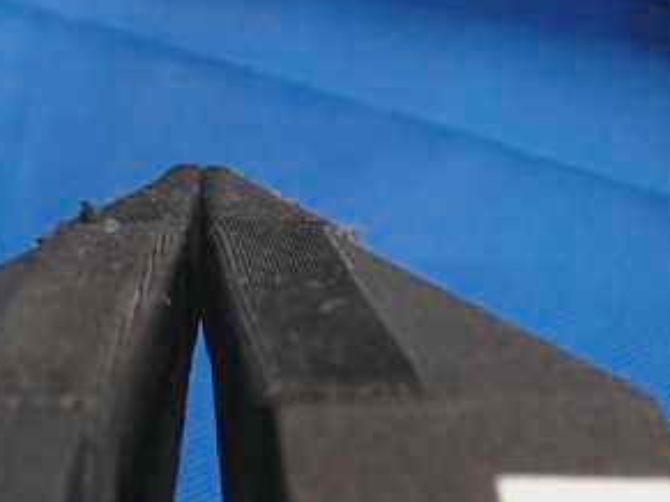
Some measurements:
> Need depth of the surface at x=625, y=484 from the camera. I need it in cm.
The camera is 7.4 cm from the surface at x=625, y=484.
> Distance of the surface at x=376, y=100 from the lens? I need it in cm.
Roughly 29.8 cm.
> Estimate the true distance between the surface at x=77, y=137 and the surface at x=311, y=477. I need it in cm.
21.6 cm
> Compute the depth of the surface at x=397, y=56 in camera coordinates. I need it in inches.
Estimated at 12.1 in.
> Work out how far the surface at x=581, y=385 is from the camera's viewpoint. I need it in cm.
The camera is 8.2 cm from the surface at x=581, y=385.
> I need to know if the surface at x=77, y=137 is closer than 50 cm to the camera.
yes
